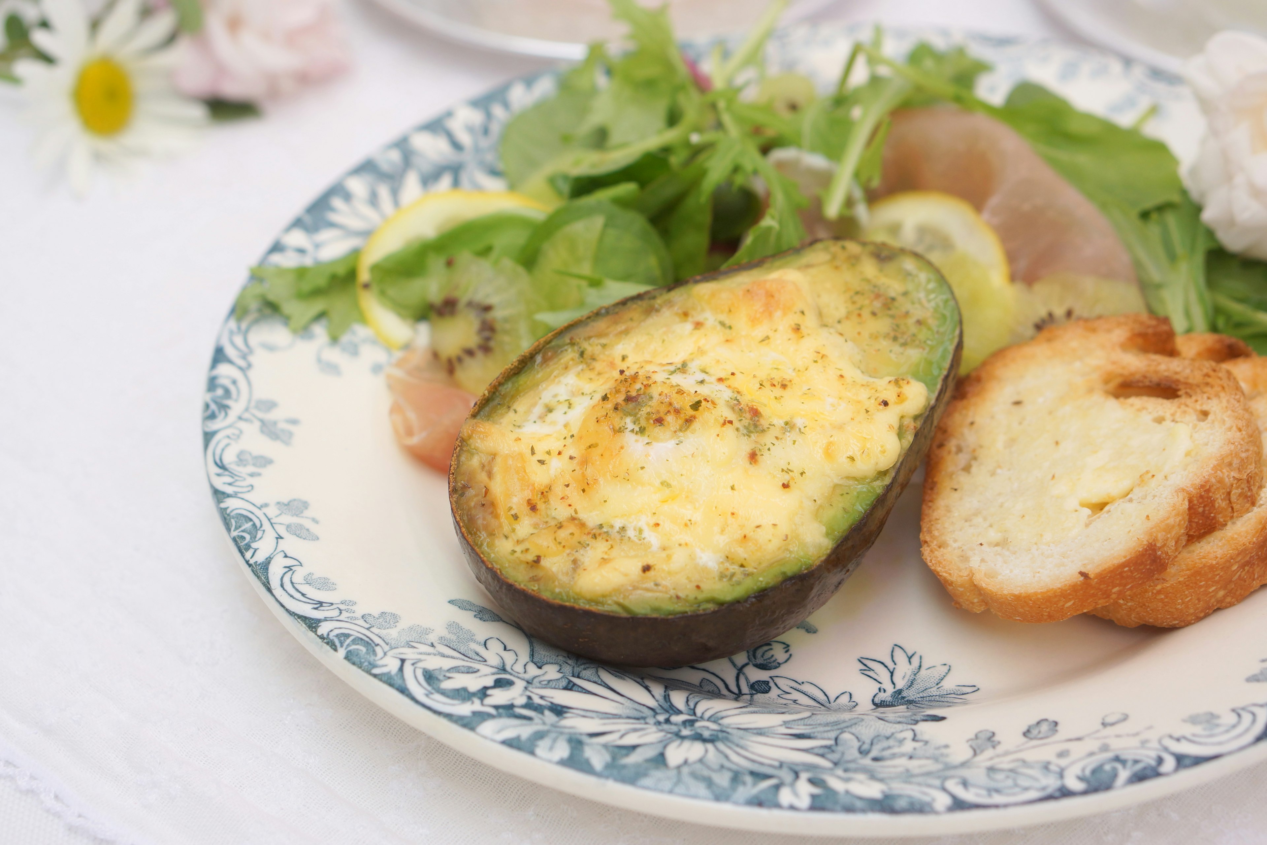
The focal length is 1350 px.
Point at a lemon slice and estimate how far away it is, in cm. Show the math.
Location: (414, 231)
Edge pixels: (361, 307), (513, 193)
Apparent span = √((513 - 361)² + (307 - 193)²) = 190 px
Actual span ≈ 4.4 cm
Distance = focal length · actual span / apparent span = 1350 · 4.4 / 190 = 31.3 cm
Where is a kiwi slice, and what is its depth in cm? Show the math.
Location: (480, 320)
Edge pixels: (467, 389), (492, 261)
Apparent span = √((492 - 467)² + (389 - 261)²) = 130 px
Actual span ≈ 2.8 cm
Distance = focal length · actual span / apparent span = 1350 · 2.8 / 130 = 29.1 cm
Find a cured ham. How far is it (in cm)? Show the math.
Location: (1005, 191)
Edge pixels: (893, 120), (1134, 278)
Apparent span = √((1134 - 893)² + (278 - 120)²) = 288 px
Actual span ≈ 6.6 cm
Distance = focal length · actual span / apparent span = 1350 · 6.6 / 288 = 30.9 cm
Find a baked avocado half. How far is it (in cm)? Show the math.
Location: (707, 453)
Edge pixels: (483, 582), (954, 300)
Apparent span = √((954 - 483)² + (582 - 300)²) = 549 px
Actual span ≈ 9.4 cm
Distance = focal length · actual span / apparent span = 1350 · 9.4 / 549 = 23.1 cm
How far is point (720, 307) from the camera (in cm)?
25.3
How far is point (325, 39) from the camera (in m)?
0.398
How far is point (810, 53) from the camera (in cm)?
36.2
